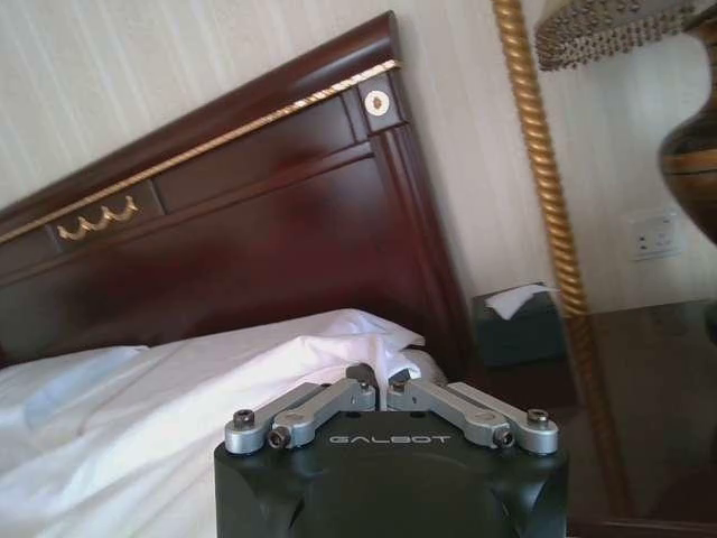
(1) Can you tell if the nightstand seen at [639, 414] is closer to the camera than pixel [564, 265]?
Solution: yes
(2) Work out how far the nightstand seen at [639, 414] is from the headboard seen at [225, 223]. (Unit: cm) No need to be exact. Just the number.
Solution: 90
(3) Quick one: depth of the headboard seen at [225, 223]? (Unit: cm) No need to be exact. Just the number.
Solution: 107
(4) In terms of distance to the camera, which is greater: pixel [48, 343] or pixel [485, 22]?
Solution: pixel [48, 343]
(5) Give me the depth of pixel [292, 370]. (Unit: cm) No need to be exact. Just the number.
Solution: 72
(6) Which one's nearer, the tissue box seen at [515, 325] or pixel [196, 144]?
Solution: tissue box seen at [515, 325]
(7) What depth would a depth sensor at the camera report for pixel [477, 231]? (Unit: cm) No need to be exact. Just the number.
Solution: 88
